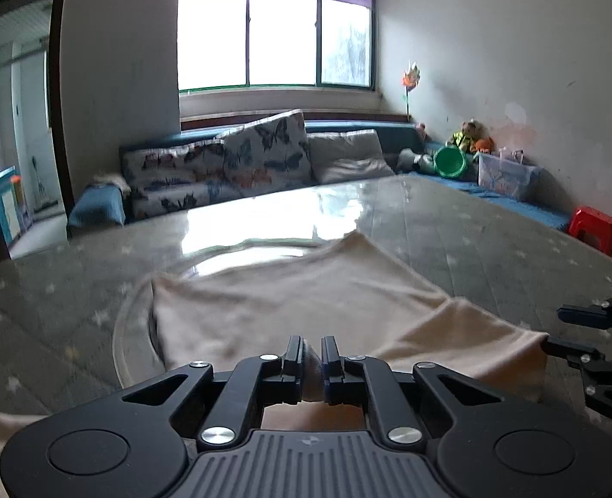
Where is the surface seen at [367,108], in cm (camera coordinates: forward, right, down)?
(300.9, 61.8, -144.4)

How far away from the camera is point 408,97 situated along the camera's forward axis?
2696 millimetres

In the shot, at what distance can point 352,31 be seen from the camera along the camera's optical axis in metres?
2.723

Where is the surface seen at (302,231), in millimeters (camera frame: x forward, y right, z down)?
(488, -5, -27)

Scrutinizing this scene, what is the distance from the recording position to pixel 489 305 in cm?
31.0

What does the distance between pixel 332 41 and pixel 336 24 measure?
196mm

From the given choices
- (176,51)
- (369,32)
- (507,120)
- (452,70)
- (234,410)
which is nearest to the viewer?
(234,410)

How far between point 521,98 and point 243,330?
2.425 meters

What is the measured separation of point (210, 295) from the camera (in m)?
0.331

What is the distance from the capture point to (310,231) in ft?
1.600

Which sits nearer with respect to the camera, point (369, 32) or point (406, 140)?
point (406, 140)

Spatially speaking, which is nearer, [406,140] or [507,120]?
[507,120]

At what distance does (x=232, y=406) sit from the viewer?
0.071 meters

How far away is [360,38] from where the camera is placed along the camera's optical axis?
2788 mm

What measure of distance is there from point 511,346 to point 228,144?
181.6 centimetres

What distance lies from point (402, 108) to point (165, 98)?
2.153m

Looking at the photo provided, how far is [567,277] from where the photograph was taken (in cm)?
35.7

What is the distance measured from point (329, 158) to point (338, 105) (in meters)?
1.126

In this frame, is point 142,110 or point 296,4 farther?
point 296,4

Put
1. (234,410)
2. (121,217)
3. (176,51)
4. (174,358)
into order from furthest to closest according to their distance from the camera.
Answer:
(176,51) > (121,217) > (174,358) > (234,410)

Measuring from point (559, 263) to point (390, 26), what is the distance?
3.186 metres

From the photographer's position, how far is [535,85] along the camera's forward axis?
1574 millimetres

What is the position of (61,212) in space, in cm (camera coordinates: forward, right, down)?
(281.6, -274.4, -44.9)
